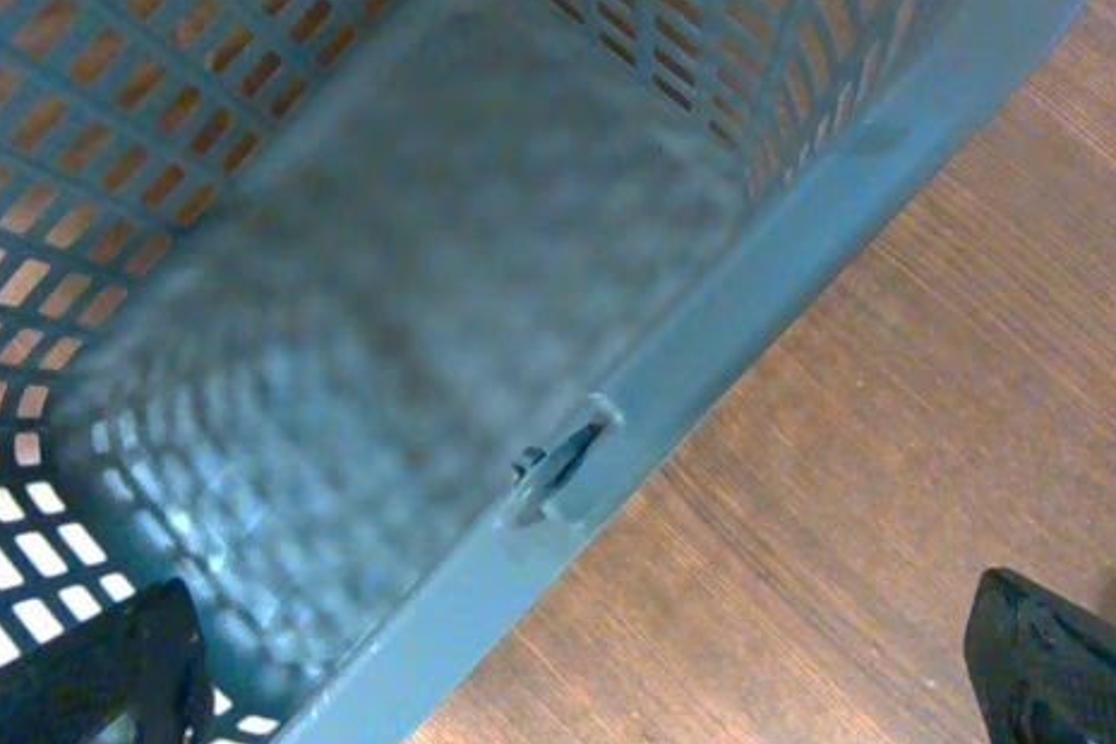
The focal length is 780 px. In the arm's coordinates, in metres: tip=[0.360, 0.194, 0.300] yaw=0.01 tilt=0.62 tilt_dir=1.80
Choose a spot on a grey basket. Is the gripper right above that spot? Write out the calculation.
Grey basket: at (78, 56)
Where the gripper would land: (681, 500)
Gap right in the picture ≈ -0.222 m
Gap up in the picture ≈ 0.168 m
Picture right, in the arm's axes = (cos(yaw), sin(yaw)) = (cos(0.01), sin(0.01)) = (1.000, 0.010)
Picture up, in the arm's axes = (-sin(yaw), cos(yaw)) = (-0.010, 1.000)
Move = gap right × picture right + gap up × picture up = -0.222 × (1.000, 0.010) + 0.168 × (-0.010, 1.000) = (-0.224, 0.166) m
New position = tip + move = (0.360, 0.194) + (-0.224, 0.166) = (0.136, 0.360) m
Length of the move = √((-0.224)² + 0.166²) = 0.279 m
Lined up (within 0.02 m)? 0.279 ≥ 0.02, so no
